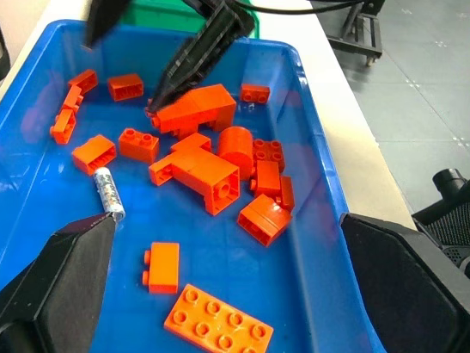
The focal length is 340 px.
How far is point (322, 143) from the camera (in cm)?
23.5
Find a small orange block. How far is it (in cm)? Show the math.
Location: (200, 318)
Edges: (208, 351), (233, 307)
Size in pixels = √((233 - 208)² + (351 - 307)²) = 51 px
Real size ≈ 2.9 cm
Distance = focal length · real size / size in pixels = 340 · 2.9 / 51 = 19.3 cm
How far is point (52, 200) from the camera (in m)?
0.249
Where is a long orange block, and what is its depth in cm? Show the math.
Location: (161, 277)
Edges: (159, 293), (161, 243)
Size in pixels = √((161 - 159)² + (293 - 243)²) = 50 px
Real size ≈ 3.1 cm
Distance = focal length · real size / size in pixels = 340 · 3.1 / 50 = 21.1 cm
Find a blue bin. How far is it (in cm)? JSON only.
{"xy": [17, 189], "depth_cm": 23.5}
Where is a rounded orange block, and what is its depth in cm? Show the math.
Location: (235, 150)
Edges: (217, 153), (252, 153)
Size in pixels = 252 - 217 = 35 px
Real size ≈ 2.6 cm
Distance = focal length · real size / size in pixels = 340 · 2.6 / 35 = 25.3 cm
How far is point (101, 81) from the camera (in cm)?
33.4
